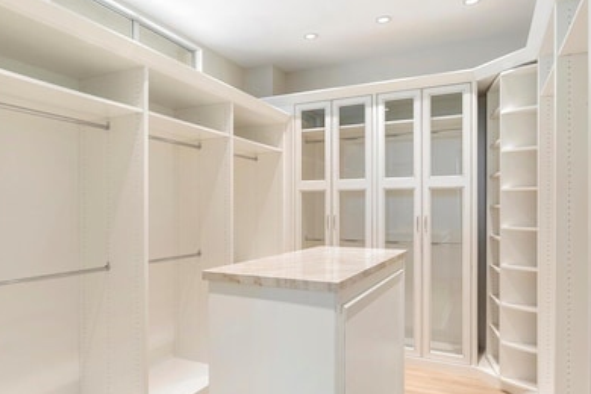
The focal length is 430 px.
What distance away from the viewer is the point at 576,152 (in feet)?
6.74

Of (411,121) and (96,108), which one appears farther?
(411,121)

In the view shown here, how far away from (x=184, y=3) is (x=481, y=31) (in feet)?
8.26

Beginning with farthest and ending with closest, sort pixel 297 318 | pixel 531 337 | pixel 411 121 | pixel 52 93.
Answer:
pixel 411 121 → pixel 531 337 → pixel 52 93 → pixel 297 318

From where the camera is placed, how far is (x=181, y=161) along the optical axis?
3.41 metres

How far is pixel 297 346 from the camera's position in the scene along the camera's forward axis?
1507mm

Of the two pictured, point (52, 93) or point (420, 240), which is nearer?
point (52, 93)

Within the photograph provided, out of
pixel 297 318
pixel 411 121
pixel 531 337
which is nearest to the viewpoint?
pixel 297 318

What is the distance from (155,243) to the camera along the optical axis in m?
3.17

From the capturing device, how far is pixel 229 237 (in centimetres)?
323

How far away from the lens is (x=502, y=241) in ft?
10.3

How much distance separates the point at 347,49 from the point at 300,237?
1.83m

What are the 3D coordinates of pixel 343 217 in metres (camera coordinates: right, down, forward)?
(0.41, 0.19, 3.97)

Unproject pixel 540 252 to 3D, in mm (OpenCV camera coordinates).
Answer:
(1487, 348, 2829)

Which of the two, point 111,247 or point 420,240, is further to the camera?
point 420,240

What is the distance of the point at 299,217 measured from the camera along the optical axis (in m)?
4.06

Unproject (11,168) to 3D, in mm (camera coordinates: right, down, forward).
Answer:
(-1522, -150, 2147)

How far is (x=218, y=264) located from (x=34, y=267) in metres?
1.34

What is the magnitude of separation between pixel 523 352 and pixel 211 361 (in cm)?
243

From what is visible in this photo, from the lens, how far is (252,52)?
4.13m

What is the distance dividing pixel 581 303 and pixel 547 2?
149 centimetres

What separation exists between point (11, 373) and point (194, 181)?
1.80m

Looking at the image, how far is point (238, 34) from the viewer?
12.1 feet
